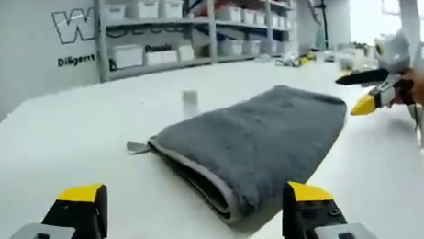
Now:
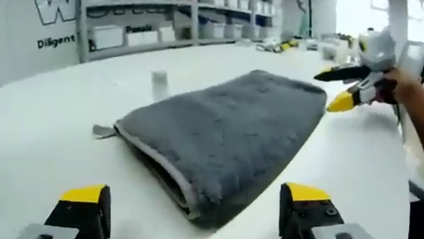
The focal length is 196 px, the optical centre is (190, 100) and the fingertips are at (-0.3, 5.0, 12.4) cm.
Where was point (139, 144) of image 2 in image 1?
[178, 157]
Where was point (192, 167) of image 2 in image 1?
[231, 175]
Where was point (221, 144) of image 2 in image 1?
[253, 156]
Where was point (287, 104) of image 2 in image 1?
[310, 116]
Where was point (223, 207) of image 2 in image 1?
[259, 210]
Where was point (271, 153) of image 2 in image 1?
[298, 162]
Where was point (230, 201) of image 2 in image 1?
[265, 205]
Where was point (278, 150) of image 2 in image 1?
[304, 159]
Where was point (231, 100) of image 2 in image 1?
[258, 116]
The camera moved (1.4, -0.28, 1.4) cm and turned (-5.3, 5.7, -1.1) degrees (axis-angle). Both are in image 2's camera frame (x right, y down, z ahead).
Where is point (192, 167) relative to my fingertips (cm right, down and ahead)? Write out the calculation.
In image 1: (231, 175)
Lens distortion: too large to triangulate
Depth by eye ~ 13.9 cm
Right of the camera ~ 0.1 cm
Down from the camera ~ 4.9 cm
Offset = (right, down, depth) - fingertips = (0.1, 4.9, 13.9) - (-0.3, 5.0, 12.4) = (0.4, -0.1, 1.5) cm
Between the fingers? maybe
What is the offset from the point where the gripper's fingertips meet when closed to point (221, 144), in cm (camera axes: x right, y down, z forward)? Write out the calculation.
In image 1: (253, 156)
Lens distortion: small
Without the rotation = (253, 156) rotated by (5.3, -5.7, 1.1) degrees = (230, 137)
Shift in x = 230 - 221 = 9 px, too small to triangulate
Depth by eye ~ 17.4 cm
Right of the camera = (x - centre x) * depth / focal length = (221 - 190) * 17.4 / 196 = 2.8 cm
Down from the camera = (y - centre y) * depth / focal length = (144 - 100) * 17.4 / 196 = 3.9 cm
Offset = (right, down, depth) - fingertips = (2.8, 3.9, 17.4) - (-0.3, 5.0, 12.4) = (3.1, -1.1, 5.0) cm
Between the fingers? no
